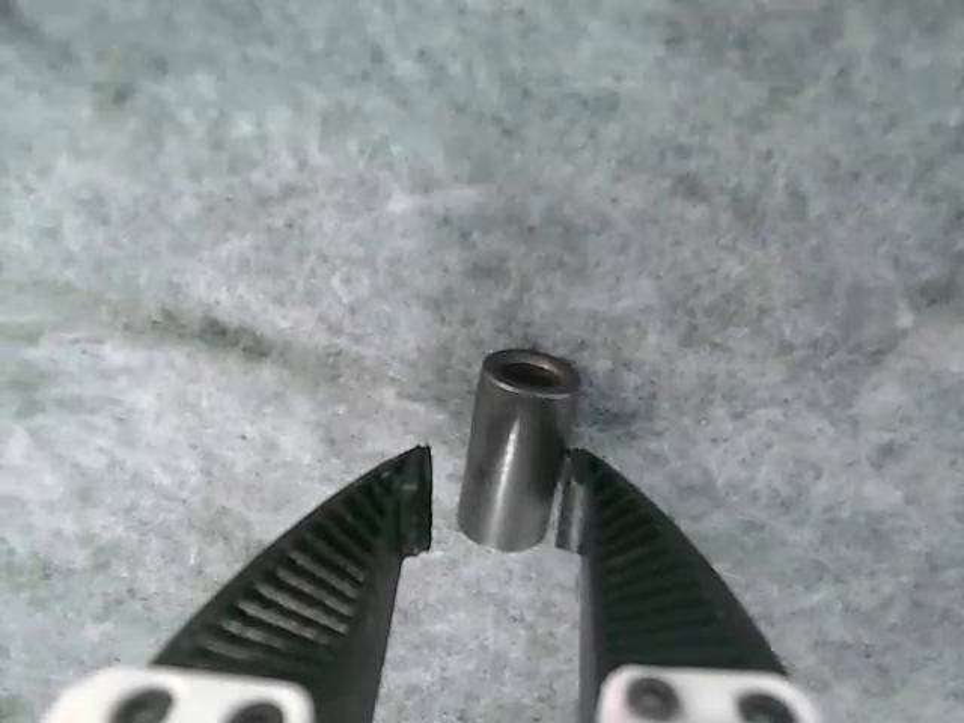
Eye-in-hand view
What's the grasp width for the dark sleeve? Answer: 1.8 centimetres
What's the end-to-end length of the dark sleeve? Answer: 3.7 centimetres
